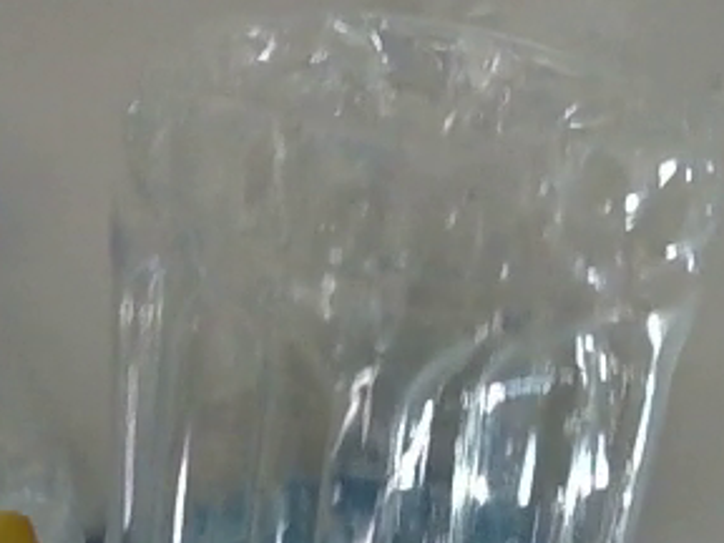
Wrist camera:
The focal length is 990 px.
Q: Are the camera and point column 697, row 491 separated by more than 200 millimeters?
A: nope
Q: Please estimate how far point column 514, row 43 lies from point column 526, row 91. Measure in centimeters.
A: approx 0.7 centimeters
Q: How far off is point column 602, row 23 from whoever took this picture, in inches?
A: Its depth is about 5.0 inches.
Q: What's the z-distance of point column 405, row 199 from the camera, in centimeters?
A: The camera is 13.8 centimeters from point column 405, row 199.
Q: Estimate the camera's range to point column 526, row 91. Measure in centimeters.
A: 13.4 centimeters.
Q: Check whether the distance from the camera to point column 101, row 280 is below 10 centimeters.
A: nope
